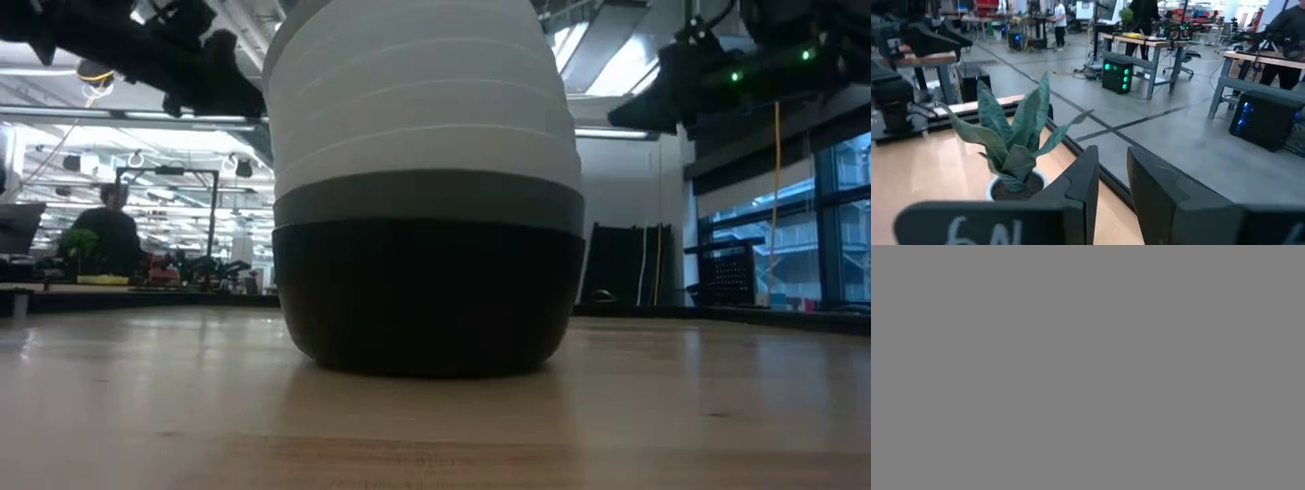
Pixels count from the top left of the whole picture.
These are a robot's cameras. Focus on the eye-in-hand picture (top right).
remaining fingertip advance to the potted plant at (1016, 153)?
about 13.4cm
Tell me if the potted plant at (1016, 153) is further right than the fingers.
nope
